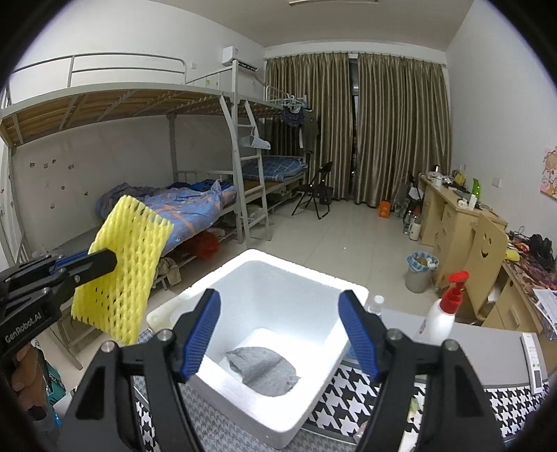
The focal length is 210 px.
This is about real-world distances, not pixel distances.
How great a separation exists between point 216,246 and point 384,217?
250.6 cm

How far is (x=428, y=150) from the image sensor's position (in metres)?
2.643

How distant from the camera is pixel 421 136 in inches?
102.69

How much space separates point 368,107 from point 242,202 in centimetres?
275.1

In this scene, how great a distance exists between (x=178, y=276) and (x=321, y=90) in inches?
140.18

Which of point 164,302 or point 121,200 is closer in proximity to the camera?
point 121,200

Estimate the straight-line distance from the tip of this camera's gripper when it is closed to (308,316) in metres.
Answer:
0.159

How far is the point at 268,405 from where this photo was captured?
11.2 cm

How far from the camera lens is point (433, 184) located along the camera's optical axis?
6.430ft

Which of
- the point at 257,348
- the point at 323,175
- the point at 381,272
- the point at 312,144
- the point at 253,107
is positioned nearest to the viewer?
the point at 257,348

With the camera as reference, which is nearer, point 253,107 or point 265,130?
point 253,107

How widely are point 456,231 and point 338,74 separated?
316.3cm

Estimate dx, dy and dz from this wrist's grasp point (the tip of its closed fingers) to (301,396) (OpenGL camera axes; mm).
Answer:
(15, -75, 11)

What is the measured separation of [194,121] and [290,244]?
2037 millimetres

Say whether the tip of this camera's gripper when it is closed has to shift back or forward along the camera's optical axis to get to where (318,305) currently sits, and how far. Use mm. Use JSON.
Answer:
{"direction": "forward", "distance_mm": 122}

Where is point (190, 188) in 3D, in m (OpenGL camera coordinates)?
(-0.890, 0.487, -1.977)

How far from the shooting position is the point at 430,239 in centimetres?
209.6

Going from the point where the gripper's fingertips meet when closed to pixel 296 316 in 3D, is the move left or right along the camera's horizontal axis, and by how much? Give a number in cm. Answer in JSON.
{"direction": "right", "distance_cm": 2.3}

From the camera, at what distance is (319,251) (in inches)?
83.05

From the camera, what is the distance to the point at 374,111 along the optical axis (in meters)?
2.793

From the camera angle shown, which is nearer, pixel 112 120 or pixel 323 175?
pixel 112 120

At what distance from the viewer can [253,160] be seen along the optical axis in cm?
329.5

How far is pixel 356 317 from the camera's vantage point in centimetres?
9.1

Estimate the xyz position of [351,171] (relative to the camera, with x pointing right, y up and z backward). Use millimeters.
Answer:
(1287, 1159, -3543)

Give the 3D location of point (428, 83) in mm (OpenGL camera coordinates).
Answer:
(2430, 2490, -2129)

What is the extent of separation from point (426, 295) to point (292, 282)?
174.8 centimetres

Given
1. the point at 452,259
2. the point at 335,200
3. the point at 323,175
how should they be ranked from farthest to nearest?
the point at 335,200 > the point at 323,175 > the point at 452,259
